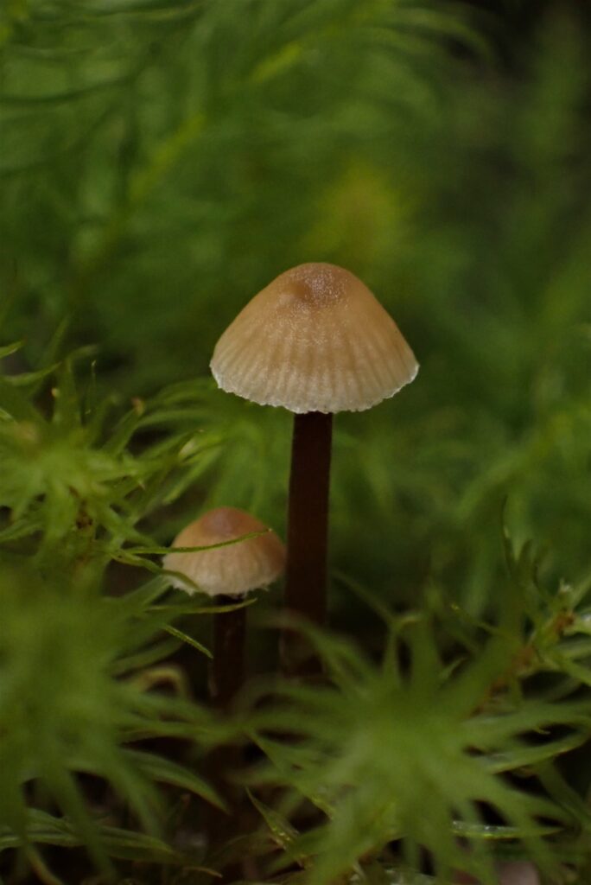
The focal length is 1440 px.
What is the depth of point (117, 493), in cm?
9.4
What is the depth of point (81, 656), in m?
0.08
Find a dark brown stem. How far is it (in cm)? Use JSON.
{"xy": [308, 516], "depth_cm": 10.6}
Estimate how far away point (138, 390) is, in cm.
14.5
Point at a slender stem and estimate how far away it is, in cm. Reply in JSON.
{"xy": [222, 702], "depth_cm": 11.1}
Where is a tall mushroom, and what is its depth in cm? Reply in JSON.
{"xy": [314, 382], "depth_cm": 9.9}
